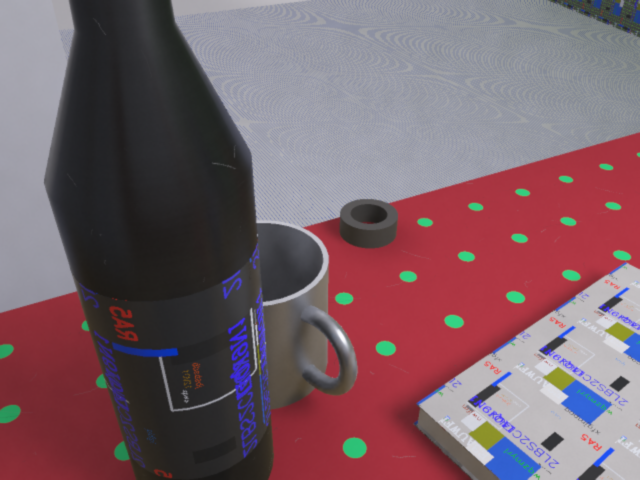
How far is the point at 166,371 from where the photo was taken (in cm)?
23.0

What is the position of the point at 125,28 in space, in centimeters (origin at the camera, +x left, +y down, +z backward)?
(5.9, -6.4, -17.6)

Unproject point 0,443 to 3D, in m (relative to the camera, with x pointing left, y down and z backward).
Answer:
(0.184, 0.117, -0.335)

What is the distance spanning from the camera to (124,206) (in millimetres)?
188

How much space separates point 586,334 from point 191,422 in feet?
0.872

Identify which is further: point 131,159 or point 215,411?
point 215,411

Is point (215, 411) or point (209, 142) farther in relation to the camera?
point (215, 411)

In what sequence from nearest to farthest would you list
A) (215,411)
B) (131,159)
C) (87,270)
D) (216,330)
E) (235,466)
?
(131,159)
(87,270)
(216,330)
(215,411)
(235,466)

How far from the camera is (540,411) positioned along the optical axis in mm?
330

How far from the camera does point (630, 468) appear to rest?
11.84 inches

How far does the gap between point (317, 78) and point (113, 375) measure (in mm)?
3217

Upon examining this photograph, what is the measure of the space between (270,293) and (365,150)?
2207 millimetres

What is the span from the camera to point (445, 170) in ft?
7.893

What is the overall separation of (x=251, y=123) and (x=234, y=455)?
2.620 m

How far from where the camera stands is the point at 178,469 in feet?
0.879

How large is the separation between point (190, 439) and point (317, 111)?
2.758 m

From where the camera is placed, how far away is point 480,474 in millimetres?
312

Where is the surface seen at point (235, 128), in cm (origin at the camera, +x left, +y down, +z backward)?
(3.1, -4.2, -21.6)

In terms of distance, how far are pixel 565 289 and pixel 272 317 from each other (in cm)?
25.5

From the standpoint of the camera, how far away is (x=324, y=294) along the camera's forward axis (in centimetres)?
33.8

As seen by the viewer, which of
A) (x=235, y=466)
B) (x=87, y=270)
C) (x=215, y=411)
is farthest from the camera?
(x=235, y=466)

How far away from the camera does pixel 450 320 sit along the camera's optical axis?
420 millimetres

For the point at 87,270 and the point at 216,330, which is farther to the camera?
the point at 216,330
